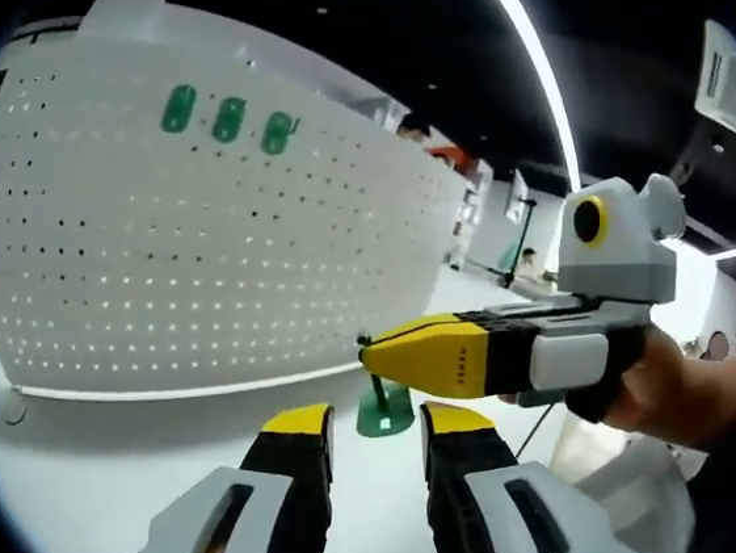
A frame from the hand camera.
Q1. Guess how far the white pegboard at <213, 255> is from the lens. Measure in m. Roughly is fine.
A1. Its depth is about 0.25 m.

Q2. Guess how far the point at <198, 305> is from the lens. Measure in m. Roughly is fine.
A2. Its depth is about 0.25 m.

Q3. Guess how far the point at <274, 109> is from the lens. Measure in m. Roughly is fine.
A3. Its depth is about 0.23 m.

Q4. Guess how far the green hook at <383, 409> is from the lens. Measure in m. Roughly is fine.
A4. Its depth is about 0.12 m.

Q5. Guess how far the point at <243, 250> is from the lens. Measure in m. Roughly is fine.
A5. Its depth is about 0.27 m.

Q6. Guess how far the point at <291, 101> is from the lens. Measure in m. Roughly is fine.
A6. Its depth is about 0.24 m.

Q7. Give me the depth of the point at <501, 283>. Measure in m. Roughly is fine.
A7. 2.06 m or so.

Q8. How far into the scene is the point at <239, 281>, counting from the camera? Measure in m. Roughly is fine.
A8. I'd say 0.28 m.

